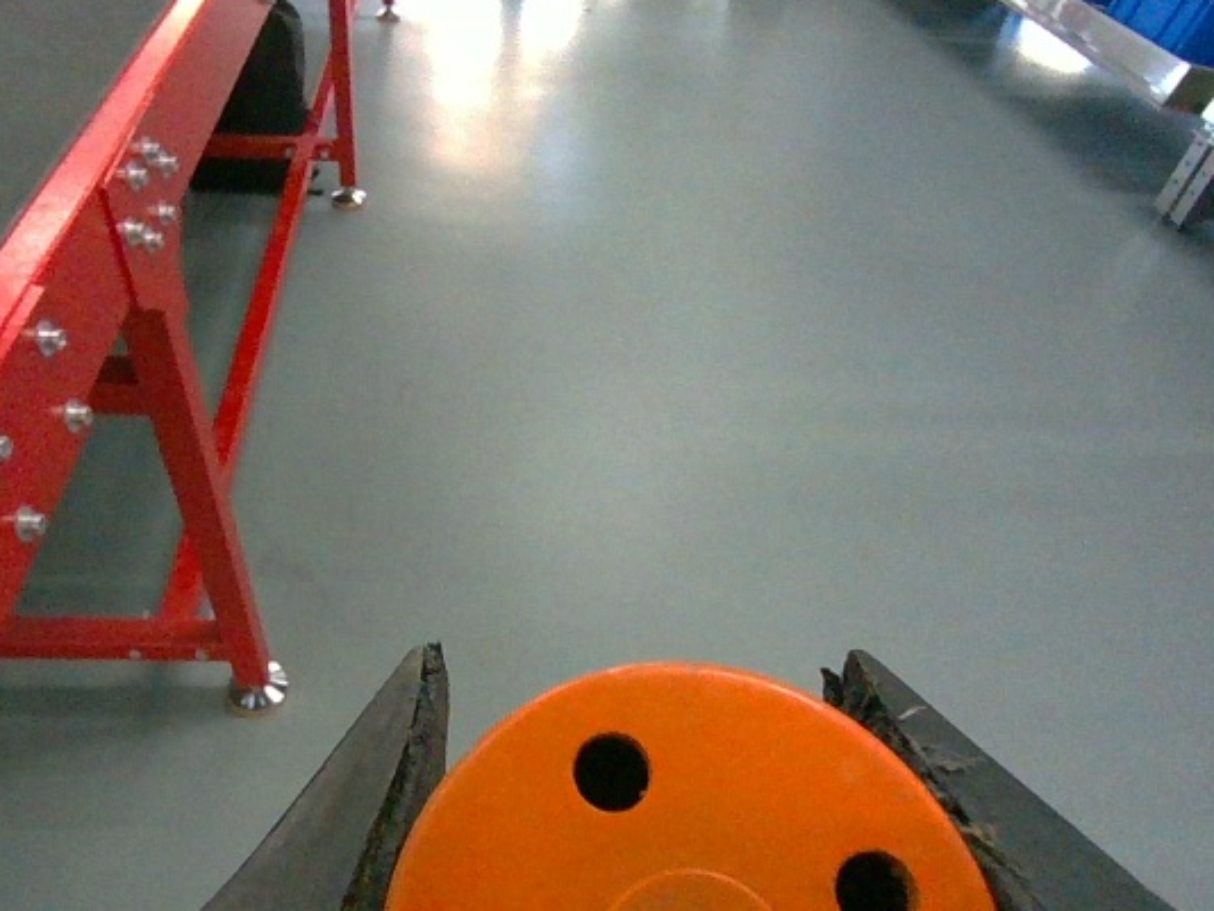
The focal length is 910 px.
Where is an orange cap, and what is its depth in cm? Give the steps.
Location: (696, 871)
Edges: (405, 846), (967, 846)
Apparent size = 967 - 405 = 562 px
True size: about 4.2 cm
Depth = focal length * true size / apparent size = 910 * 4.2 / 562 = 6.8 cm
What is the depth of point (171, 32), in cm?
77.3
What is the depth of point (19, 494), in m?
0.471
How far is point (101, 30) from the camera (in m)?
0.759
